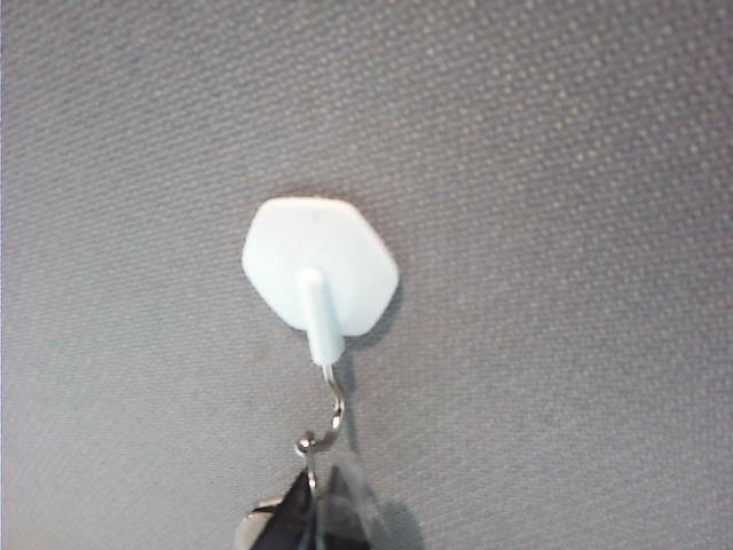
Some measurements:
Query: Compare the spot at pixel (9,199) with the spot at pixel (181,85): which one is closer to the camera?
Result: The spot at pixel (181,85)
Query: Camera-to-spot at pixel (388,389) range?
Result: 121mm
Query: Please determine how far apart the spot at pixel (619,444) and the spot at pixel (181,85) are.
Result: 112mm
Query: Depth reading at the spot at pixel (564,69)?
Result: 75mm
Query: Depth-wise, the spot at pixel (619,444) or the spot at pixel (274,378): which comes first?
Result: The spot at pixel (619,444)
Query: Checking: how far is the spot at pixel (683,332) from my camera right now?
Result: 92mm
